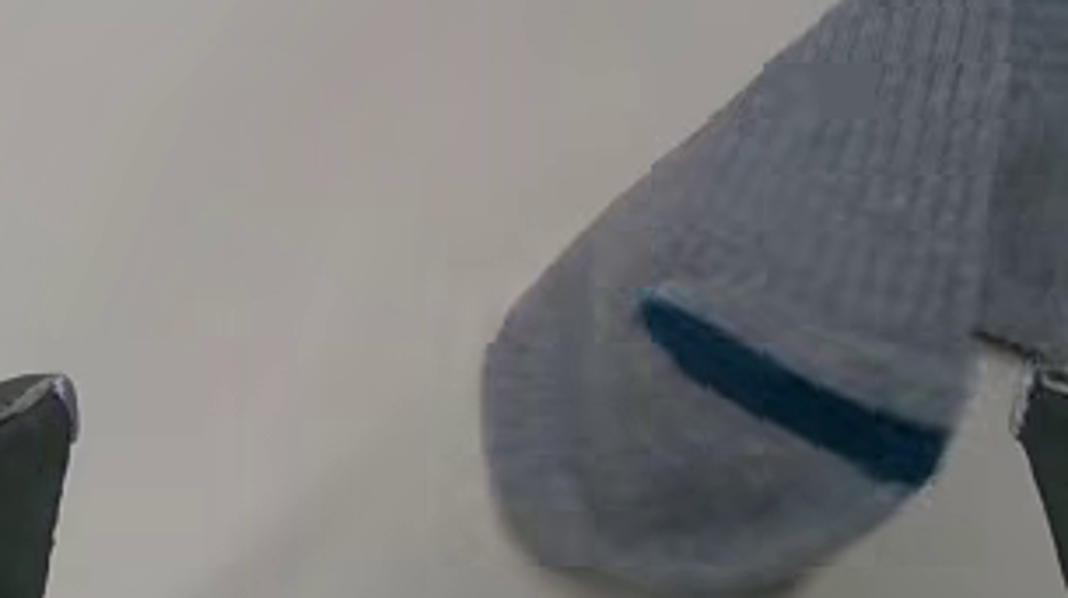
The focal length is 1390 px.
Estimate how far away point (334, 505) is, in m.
0.203
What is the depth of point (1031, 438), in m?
0.102
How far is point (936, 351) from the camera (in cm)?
16.5
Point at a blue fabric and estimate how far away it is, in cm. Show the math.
Location: (873, 442)
Endpoints: (649, 331), (937, 468)
Apparent span = sqrt((937 - 649)**2 + (468 - 331)**2) = 319 px
True span ~ 3.9 cm
Depth = focal length * true span / apparent span = 1390 * 3.9 / 319 = 17.0 cm
